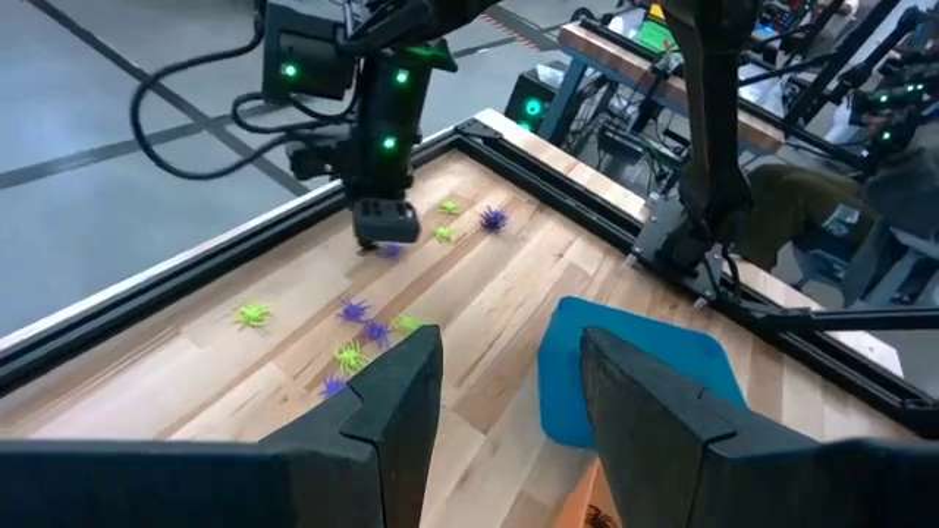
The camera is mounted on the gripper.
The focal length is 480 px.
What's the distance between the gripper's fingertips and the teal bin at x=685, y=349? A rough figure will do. That's about 0.44 m.
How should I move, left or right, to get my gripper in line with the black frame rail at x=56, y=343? Left, no doubt.
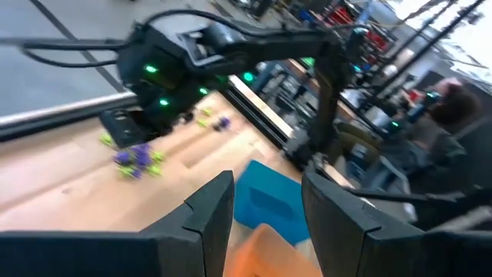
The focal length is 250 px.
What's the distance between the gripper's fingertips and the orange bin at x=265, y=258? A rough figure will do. That's about 0.40 m.
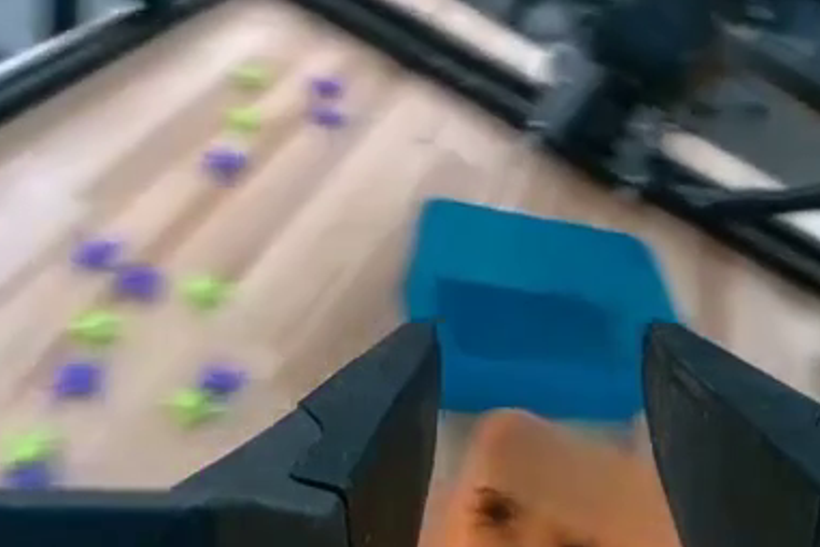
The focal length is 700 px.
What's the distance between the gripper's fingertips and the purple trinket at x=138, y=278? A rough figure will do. That's about 0.37 m.
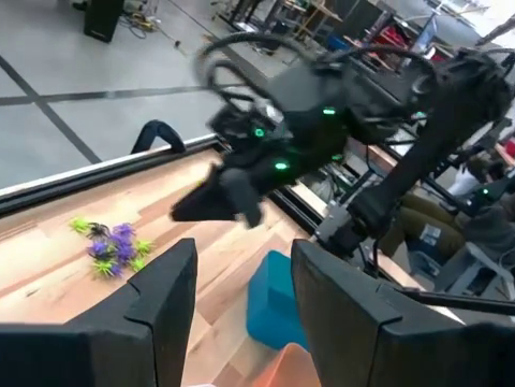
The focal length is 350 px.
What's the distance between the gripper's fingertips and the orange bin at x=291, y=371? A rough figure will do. That's about 0.39 m.
